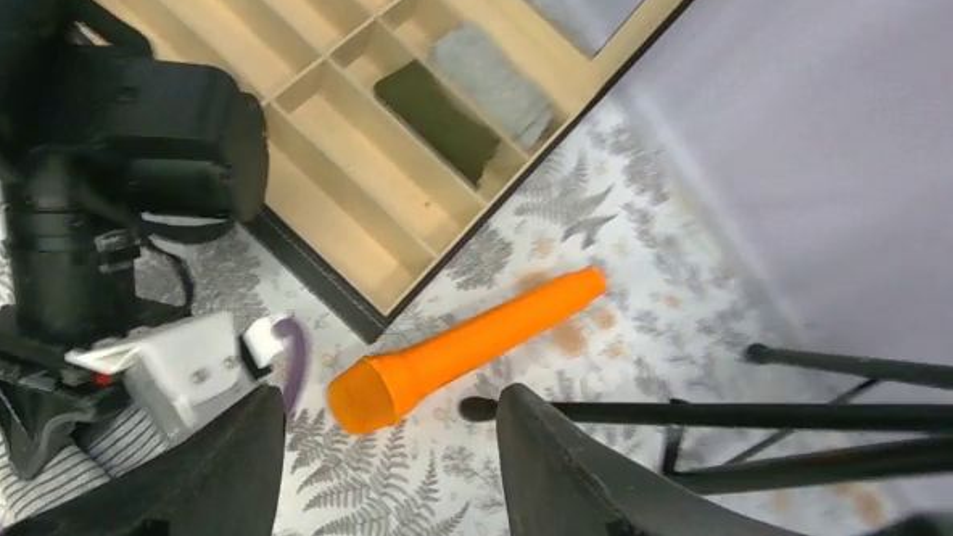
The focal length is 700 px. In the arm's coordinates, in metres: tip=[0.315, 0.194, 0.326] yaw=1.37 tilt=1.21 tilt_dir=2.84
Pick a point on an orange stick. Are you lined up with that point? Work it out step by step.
Orange stick: at (388, 380)
Going straight down, the gripper lands at: (266, 498)
Error right in the image ≈ 0.070 m
Error up in the image ≈ 0.069 m
Image right, in the arm's axes = (cos(yaw), sin(yaw)) = (cos(1.37), sin(1.37)) = (0.199, 0.980)
Image up, in the arm's axes = (-sin(yaw), cos(yaw)) = (-0.980, 0.199)
Move = error right · image right + error up · image up = 0.070 · (0.199, 0.980) + 0.069 · (-0.980, 0.199) = (-0.054, 0.082) m
Goal = tip + move = (0.315, 0.194) + (-0.054, 0.082) = (0.261, 0.276) m
Distance to move = √((-0.054)² + 0.082²) = 0.098 m
Lined up (within 0.02 m)? 0.098 ≥ 0.02, so no
